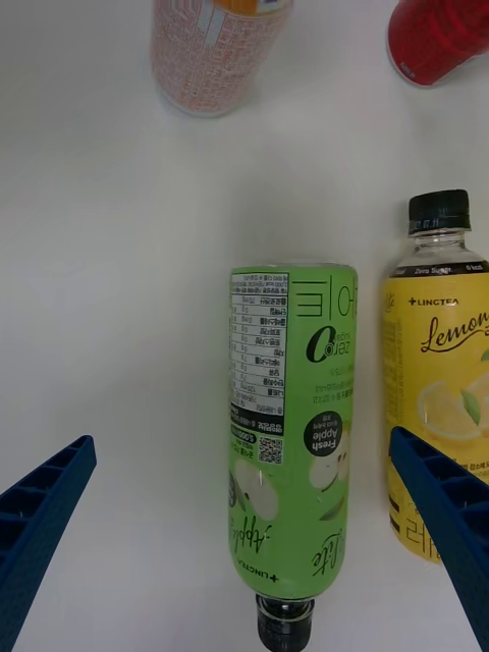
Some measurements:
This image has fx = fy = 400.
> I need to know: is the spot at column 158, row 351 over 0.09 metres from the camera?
Yes
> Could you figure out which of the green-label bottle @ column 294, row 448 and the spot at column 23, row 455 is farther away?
The spot at column 23, row 455
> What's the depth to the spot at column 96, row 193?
20.4 centimetres
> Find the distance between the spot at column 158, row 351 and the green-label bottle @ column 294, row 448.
9.1 centimetres
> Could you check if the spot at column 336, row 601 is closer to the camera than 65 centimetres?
Yes
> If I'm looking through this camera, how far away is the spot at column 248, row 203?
22.5 centimetres
